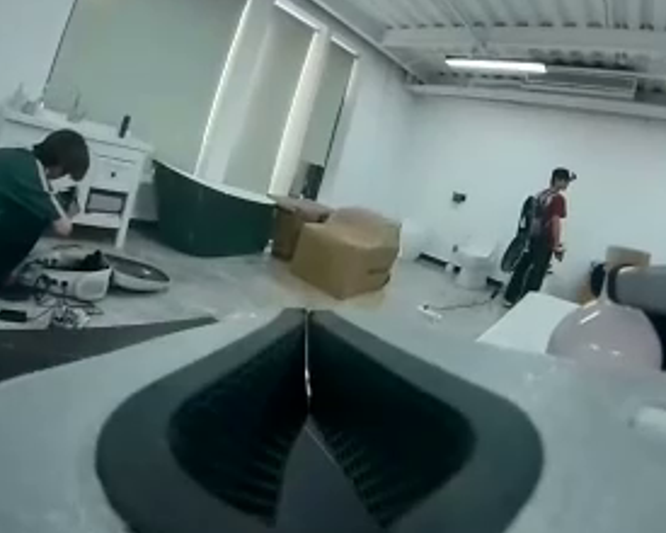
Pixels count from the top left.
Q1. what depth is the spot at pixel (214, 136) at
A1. 332.8 cm

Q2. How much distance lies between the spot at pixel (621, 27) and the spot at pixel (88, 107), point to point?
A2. 486.2 cm

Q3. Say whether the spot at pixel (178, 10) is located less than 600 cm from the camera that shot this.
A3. yep

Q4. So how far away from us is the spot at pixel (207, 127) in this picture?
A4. 331.0 cm

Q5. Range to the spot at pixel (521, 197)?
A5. 451.1 cm

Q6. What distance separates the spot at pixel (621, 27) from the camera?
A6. 242.8 cm

